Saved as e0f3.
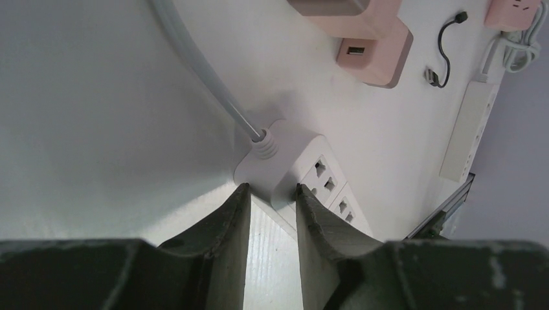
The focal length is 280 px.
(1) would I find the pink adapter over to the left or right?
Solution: right
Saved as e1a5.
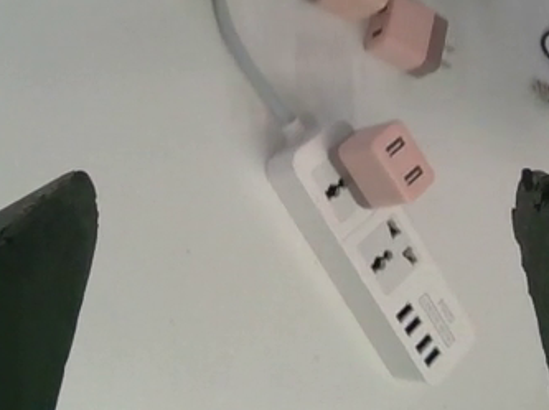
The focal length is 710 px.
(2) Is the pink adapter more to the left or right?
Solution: right
